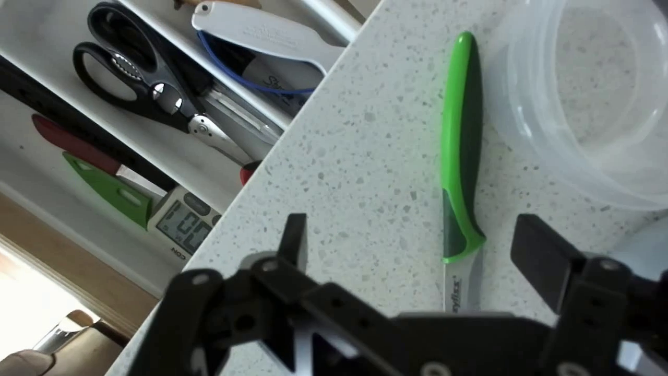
distance camera to the spot at pixel [45, 195]:
34.1 cm
spatial distance the pulled-out drawer at pixel [79, 267] to the green knife at pixel [459, 172]:
30.2 cm
the pulled-out drawer at pixel [79, 267] depth from viewpoint:
31.0 cm
more distant of the green knife at pixel [459, 172] / the spot at pixel [74, 207]:
The spot at pixel [74, 207]
which nearer the counter at pixel [365, 182] vs the spot at pixel [167, 207]:
The counter at pixel [365, 182]
